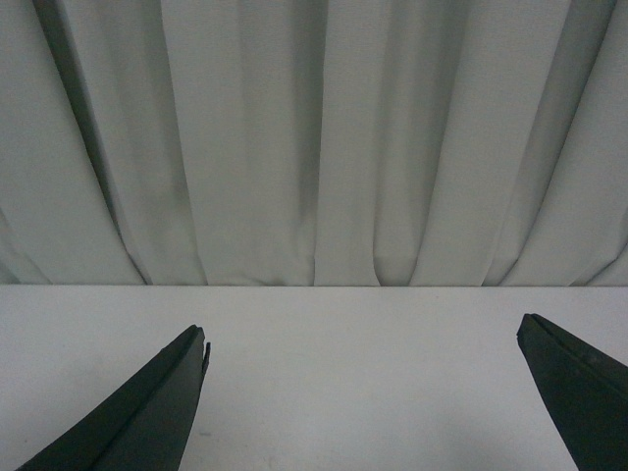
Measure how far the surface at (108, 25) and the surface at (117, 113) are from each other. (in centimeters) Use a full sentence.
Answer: The surface at (117, 113) lies at a distance from the surface at (108, 25) of about 7.5 cm.
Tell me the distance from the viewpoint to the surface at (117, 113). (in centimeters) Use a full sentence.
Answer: From the viewpoint of this photo, the surface at (117, 113) is 37.0 cm away.
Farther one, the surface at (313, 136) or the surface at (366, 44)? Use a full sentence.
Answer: Comparing the surface at (313, 136) with the surface at (366, 44), the object at greater depth is the surface at (313, 136).
